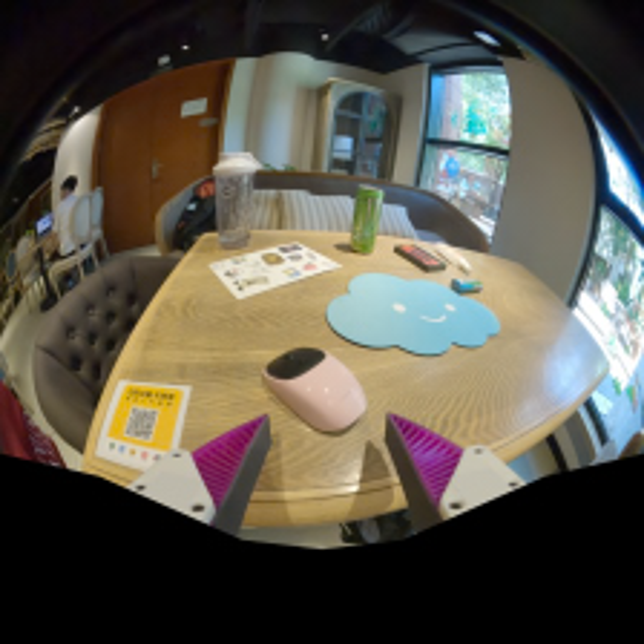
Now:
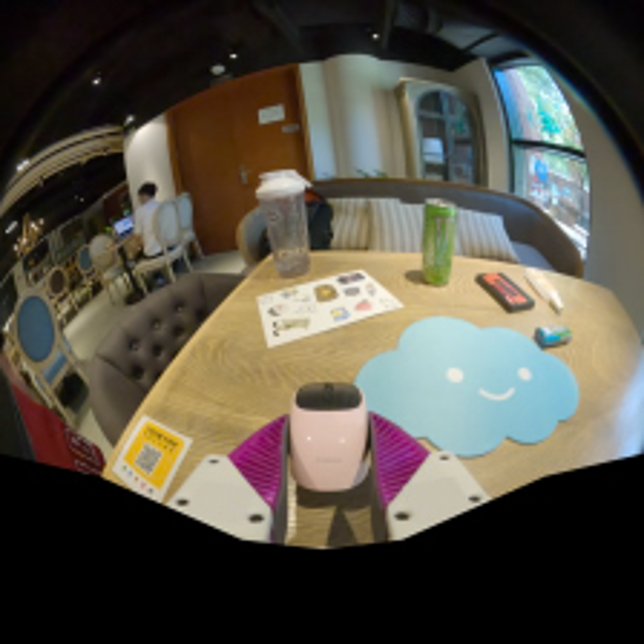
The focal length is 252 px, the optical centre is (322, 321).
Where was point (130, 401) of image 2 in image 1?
[77, 393]
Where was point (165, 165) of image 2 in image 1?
[87, 158]
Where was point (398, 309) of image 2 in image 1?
[338, 268]
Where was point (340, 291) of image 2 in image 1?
[285, 257]
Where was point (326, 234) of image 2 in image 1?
hidden
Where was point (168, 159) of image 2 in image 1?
[90, 152]
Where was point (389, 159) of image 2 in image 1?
[297, 154]
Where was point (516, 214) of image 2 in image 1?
[420, 205]
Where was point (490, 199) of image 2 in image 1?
[395, 192]
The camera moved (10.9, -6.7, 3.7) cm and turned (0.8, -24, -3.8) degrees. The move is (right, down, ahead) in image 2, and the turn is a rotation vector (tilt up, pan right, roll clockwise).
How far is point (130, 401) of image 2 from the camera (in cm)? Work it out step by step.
Same point in image 1: (77, 393)
Lens distortion: too large to triangulate
Depth by eye ~ 46.6 cm
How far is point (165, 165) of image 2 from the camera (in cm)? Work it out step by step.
Same point in image 1: (87, 158)
Lens distortion: too large to triangulate
Depth by eye ~ 252.5 cm
